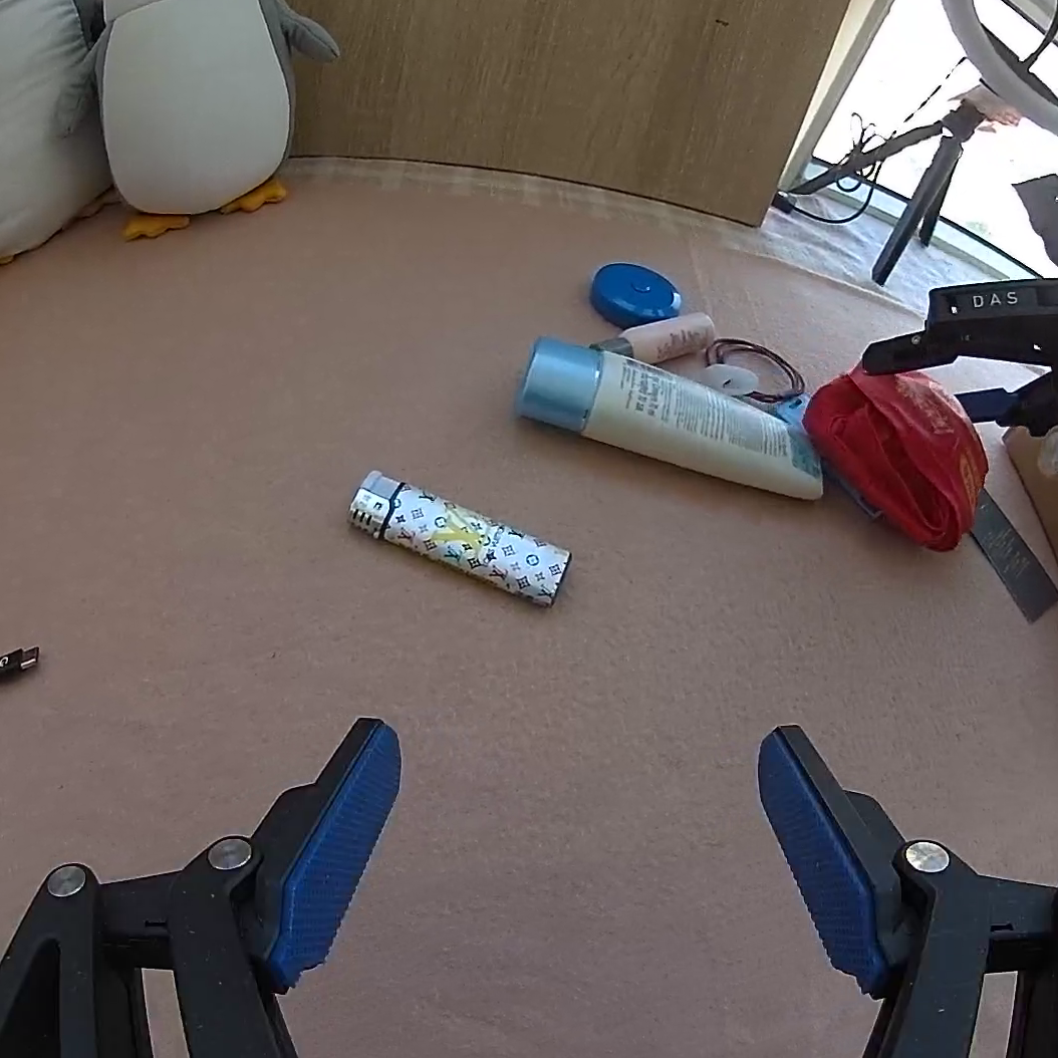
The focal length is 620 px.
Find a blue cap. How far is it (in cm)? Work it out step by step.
Position in the image: (562, 374)
Edges: (524, 373), (596, 394)
Apparent span = sqrt((596 - 524)**2 + (394 - 373)**2) = 75 px
True span ~ 3.0 cm
Distance from the camera = focal length * true span / apparent span = 620 * 3.0 / 75 = 24.8 cm
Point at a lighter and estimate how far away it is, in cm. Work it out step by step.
Position in the image: (417, 519)
Edges: (354, 494), (561, 582)
Apparent span = sqrt((561 - 354)**2 + (582 - 494)**2) = 225 px
True span ~ 8.1 cm
Distance from the camera = focal length * true span / apparent span = 620 * 8.1 / 225 = 22.3 cm
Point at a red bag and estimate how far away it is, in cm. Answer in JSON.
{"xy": [896, 438], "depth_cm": 25.8}
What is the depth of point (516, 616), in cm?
21.8
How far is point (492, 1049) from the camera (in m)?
0.145
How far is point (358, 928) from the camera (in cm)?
15.5
